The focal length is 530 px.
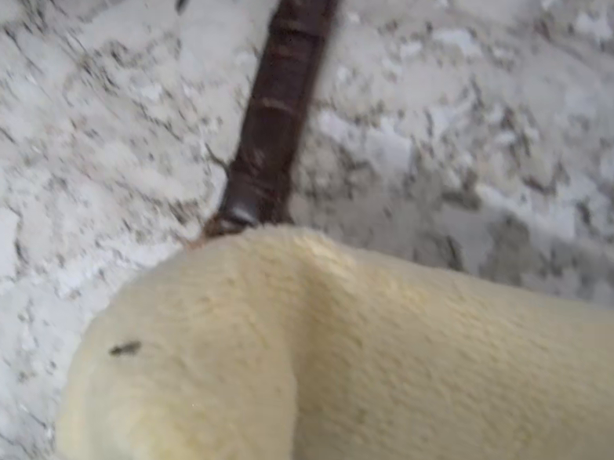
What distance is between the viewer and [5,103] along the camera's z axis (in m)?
0.170

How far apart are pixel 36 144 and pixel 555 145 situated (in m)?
0.159

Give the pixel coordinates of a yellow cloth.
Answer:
(390, 371)

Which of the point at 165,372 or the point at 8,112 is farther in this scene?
the point at 8,112

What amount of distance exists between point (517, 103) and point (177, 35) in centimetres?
10.3

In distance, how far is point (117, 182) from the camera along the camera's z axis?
0.165m

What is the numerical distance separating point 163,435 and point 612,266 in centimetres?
12.6

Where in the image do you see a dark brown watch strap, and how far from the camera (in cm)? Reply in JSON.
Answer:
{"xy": [301, 30], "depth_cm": 15.6}

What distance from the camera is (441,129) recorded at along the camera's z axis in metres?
0.158

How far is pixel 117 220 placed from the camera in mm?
164

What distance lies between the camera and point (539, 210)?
15.5 centimetres

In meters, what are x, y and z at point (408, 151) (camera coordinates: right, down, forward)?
(0.027, -0.022, 0.159)

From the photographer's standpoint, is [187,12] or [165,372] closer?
[165,372]

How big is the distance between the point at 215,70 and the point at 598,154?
108 mm

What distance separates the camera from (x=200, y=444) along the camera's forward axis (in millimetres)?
70

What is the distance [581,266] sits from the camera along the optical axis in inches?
6.03

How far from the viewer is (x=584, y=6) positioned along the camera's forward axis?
0.158m

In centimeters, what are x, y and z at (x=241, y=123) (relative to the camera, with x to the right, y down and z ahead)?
(-2.1, -3.1, 16.1)

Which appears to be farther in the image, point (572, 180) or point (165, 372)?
point (572, 180)
